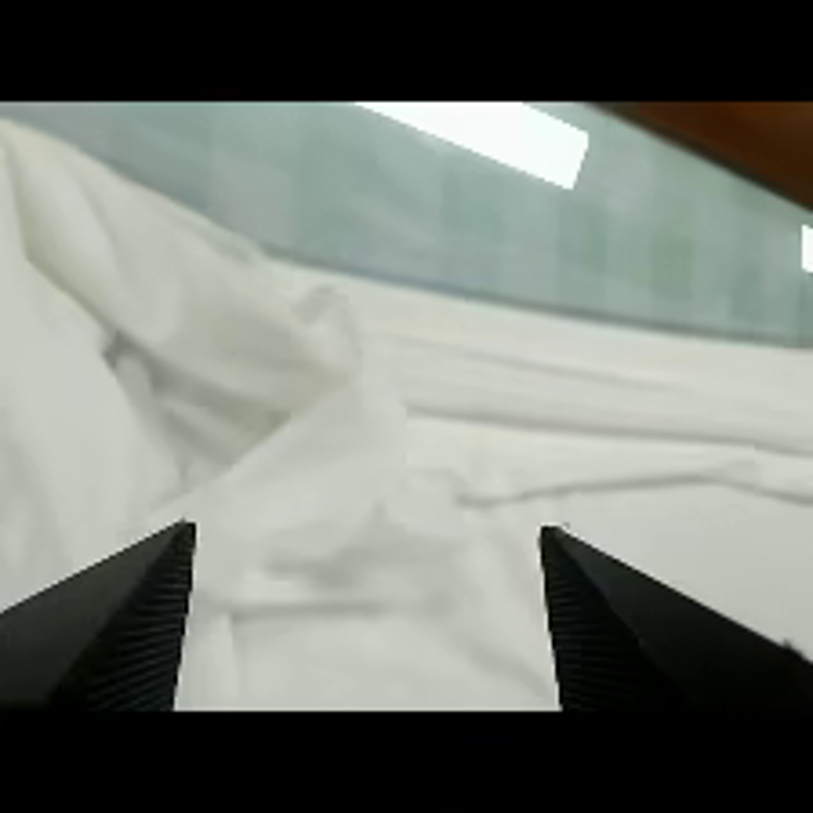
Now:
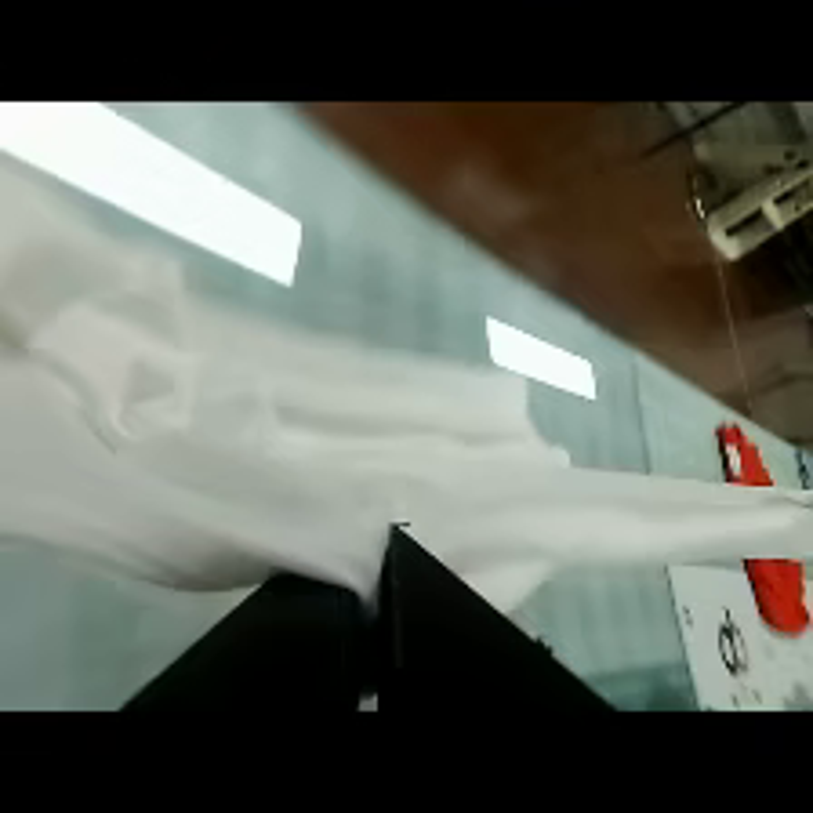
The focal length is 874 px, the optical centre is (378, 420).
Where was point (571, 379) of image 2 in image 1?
out of view
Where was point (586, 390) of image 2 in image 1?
out of view
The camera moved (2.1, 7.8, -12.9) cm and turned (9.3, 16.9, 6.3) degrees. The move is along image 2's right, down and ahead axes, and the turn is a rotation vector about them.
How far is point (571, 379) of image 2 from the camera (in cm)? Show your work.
In image 1: out of view, so can't triangulate
Depth by eye ≈ 92.4 cm
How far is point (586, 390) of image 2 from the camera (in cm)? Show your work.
In image 1: out of view, so can't triangulate
Depth by eye ≈ 94.9 cm
